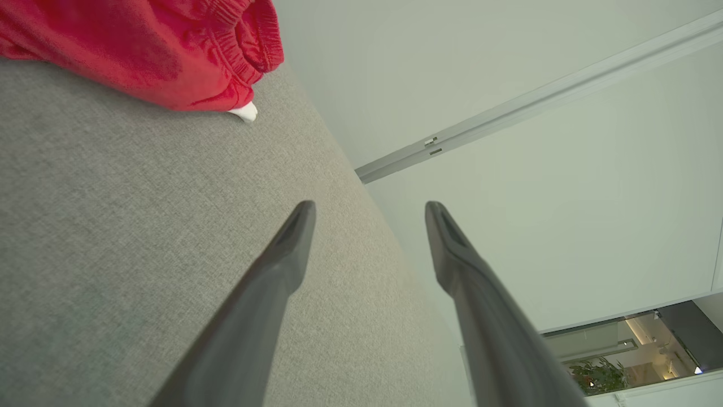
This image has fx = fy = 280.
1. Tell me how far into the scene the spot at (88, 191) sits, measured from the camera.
13.2 cm.
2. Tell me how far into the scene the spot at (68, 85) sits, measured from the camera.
13.8 cm.
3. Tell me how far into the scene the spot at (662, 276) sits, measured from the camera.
93.8 cm.
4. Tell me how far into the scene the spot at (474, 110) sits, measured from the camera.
71.0 cm.
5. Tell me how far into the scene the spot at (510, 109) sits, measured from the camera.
70.5 cm.
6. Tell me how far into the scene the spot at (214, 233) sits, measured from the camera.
18.5 cm.
